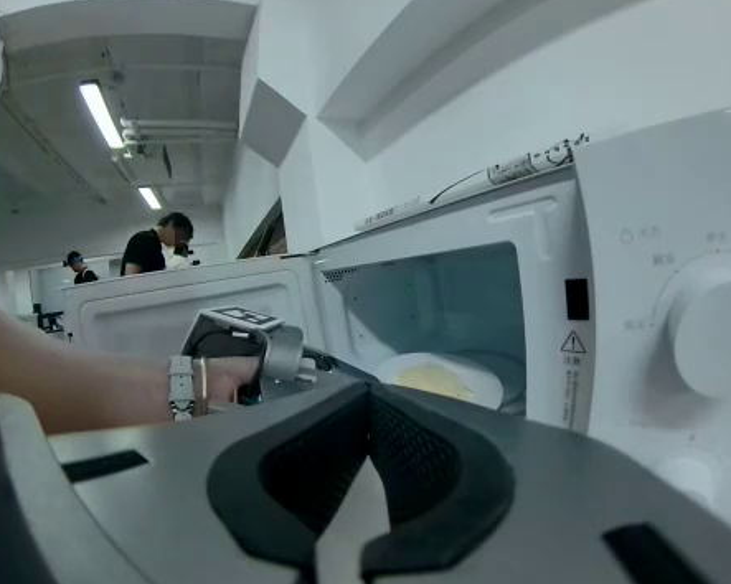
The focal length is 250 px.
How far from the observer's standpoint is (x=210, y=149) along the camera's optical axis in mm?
2927

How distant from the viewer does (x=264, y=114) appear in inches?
28.82

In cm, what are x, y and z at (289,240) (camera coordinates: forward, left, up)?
(98.8, 31.2, 20.9)

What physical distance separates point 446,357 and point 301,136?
0.80 metres

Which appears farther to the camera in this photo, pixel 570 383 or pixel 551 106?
pixel 551 106

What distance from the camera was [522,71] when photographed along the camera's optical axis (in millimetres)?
317

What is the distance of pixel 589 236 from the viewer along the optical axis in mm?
74

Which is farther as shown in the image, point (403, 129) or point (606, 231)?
point (403, 129)

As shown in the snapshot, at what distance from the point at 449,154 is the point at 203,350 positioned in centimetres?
59.3

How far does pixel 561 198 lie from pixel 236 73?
123.62 inches

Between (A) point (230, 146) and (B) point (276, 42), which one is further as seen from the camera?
(A) point (230, 146)

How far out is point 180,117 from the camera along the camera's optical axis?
7.416ft

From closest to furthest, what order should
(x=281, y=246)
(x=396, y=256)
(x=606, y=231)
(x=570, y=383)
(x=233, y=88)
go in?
(x=606, y=231) → (x=570, y=383) → (x=396, y=256) → (x=281, y=246) → (x=233, y=88)

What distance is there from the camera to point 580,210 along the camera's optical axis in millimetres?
95

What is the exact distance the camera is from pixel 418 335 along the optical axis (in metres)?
0.49

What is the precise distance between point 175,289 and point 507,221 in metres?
0.35

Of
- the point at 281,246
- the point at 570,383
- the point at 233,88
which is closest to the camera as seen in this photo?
the point at 570,383

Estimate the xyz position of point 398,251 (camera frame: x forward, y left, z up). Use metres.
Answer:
(0.218, -0.029, 0.036)

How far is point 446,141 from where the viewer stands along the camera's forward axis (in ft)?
1.67

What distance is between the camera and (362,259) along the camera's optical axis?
26.8 cm

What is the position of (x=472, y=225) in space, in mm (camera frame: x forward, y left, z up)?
(151, -70, 43)

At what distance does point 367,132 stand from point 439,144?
32.7cm

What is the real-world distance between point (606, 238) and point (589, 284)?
1.62 inches
